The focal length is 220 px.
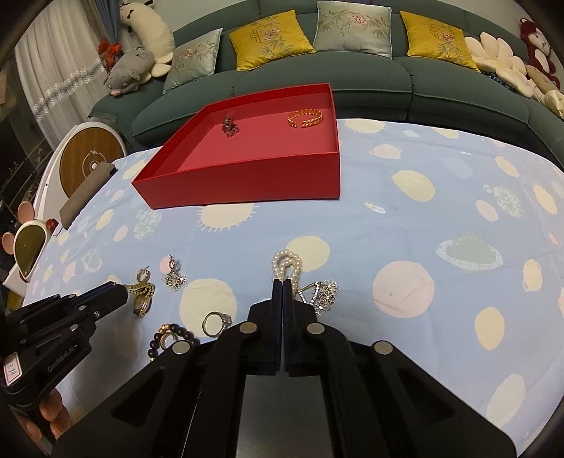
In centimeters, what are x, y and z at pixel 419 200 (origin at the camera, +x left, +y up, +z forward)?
(-12.9, 2.6, 17.4)

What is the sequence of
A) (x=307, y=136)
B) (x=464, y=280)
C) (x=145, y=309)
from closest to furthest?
(x=464, y=280) → (x=145, y=309) → (x=307, y=136)

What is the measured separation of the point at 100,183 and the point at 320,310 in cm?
54.6

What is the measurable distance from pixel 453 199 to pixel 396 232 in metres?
0.085

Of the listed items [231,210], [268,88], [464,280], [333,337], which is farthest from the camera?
[268,88]

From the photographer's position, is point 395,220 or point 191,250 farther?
point 191,250

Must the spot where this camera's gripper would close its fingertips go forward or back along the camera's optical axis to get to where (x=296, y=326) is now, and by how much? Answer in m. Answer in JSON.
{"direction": "back", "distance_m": 0.047}

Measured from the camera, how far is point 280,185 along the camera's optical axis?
0.191 m

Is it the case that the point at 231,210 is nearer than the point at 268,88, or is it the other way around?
the point at 231,210

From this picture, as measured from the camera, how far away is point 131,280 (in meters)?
0.186

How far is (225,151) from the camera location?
0.986 ft

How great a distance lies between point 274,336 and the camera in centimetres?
7.7

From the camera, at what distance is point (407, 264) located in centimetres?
14.2

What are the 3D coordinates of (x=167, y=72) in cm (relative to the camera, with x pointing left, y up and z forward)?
(76.0, 104.0, 101.0)

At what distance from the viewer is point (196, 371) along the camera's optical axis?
0.199 feet

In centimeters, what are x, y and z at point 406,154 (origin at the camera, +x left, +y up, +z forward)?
(-14.8, 8.8, 21.7)

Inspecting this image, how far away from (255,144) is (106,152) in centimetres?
111.8

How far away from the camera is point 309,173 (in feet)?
0.576

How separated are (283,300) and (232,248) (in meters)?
0.095

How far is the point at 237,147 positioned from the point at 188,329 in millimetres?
252

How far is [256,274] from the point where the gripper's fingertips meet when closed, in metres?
0.041

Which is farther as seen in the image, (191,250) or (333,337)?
(191,250)

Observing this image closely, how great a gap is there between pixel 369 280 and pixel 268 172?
0.118 meters

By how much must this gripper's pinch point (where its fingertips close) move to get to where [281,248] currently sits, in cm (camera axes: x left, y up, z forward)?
(0.2, 2.0, 4.5)

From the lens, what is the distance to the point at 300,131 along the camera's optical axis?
293 mm

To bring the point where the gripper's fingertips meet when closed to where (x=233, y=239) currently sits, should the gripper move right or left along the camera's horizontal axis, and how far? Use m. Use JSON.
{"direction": "left", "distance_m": 0.045}

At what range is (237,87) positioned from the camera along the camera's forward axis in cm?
73.8
